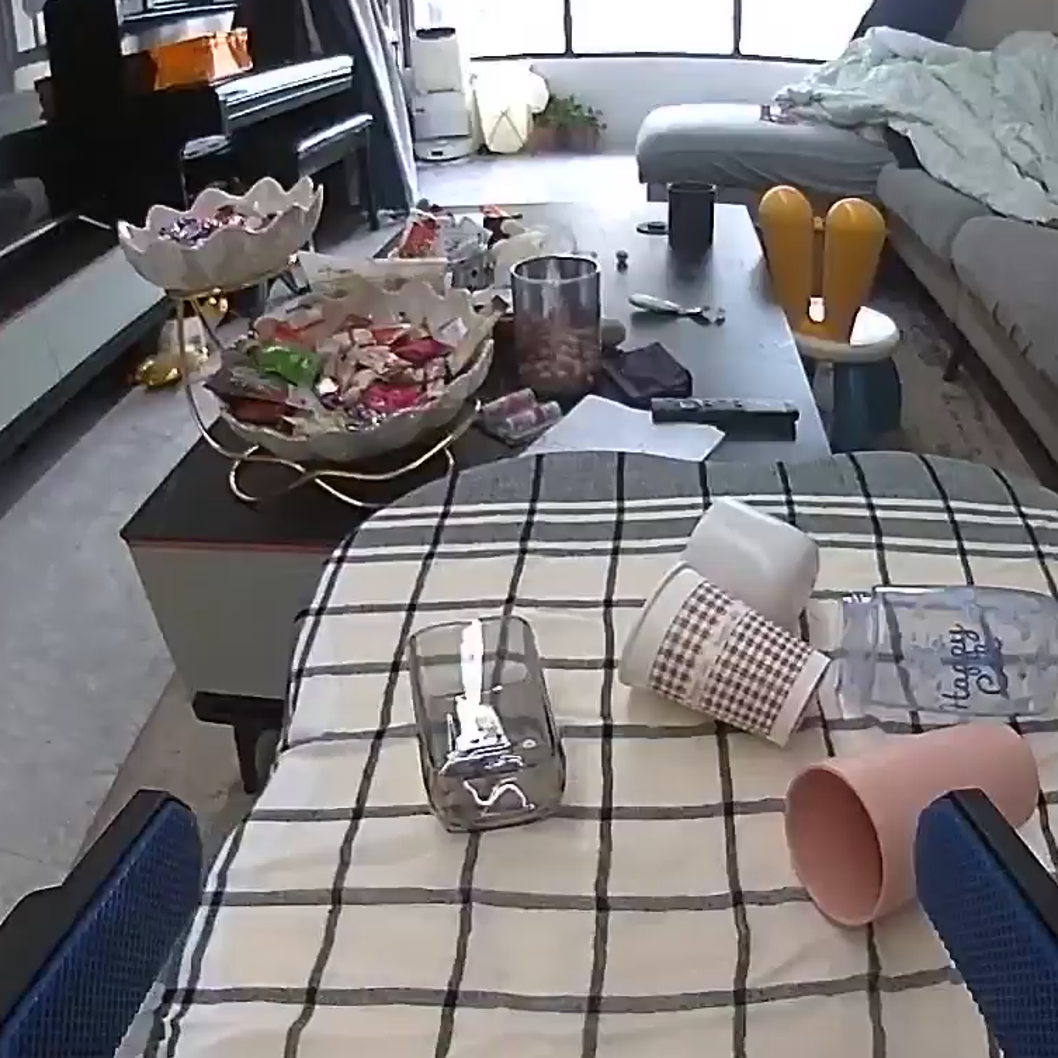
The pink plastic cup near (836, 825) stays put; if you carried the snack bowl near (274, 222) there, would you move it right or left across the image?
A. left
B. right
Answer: B
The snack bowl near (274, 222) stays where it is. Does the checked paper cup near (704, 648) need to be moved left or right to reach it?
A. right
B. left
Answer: B
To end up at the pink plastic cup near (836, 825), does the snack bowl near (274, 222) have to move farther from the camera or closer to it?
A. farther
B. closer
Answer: B
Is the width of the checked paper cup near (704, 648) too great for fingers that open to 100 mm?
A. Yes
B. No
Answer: B
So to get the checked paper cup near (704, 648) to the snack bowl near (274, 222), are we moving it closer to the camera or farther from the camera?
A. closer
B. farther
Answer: B
